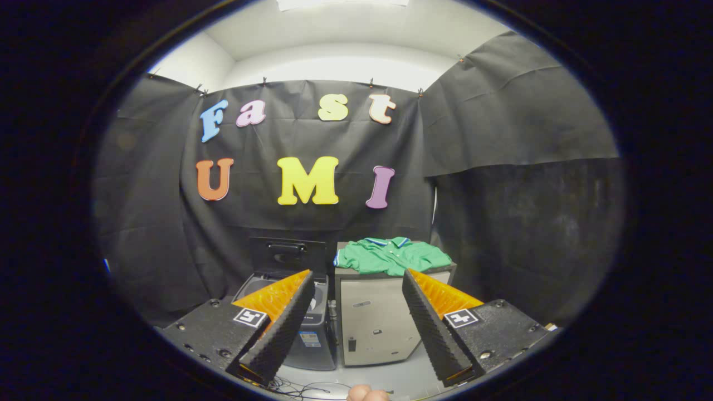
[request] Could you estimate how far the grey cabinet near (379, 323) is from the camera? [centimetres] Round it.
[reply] ~52 cm
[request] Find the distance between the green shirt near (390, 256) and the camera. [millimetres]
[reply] ~562 mm
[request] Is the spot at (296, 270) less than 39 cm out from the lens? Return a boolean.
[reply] false
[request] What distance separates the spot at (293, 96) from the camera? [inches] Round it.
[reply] ~35 in
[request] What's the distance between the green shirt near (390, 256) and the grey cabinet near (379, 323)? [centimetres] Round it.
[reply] ~32 cm
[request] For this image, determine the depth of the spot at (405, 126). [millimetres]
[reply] ~1075 mm
